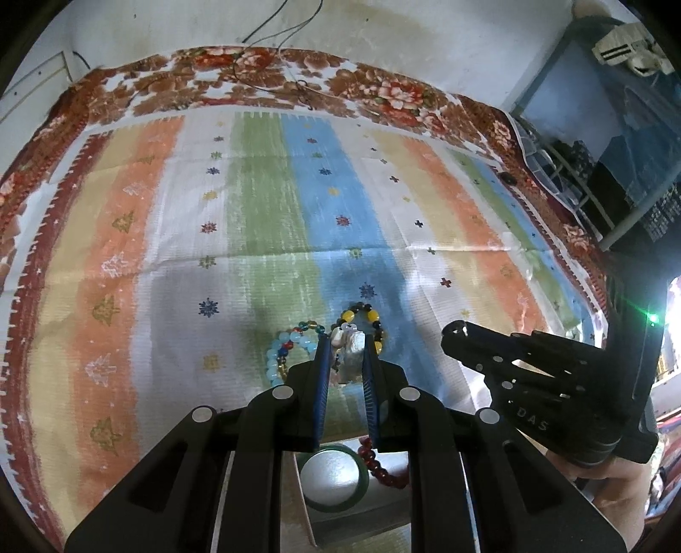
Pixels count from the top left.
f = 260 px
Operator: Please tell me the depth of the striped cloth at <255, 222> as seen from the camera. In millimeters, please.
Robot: roughly 335 mm
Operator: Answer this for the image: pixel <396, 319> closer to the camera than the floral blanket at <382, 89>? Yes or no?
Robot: yes
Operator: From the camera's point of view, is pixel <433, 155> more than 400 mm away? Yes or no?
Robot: yes
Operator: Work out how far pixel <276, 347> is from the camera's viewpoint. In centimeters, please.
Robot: roughly 26.2 cm
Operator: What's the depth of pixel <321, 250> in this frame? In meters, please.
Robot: roughly 0.344 m
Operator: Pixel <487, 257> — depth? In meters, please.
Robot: roughly 0.467 m
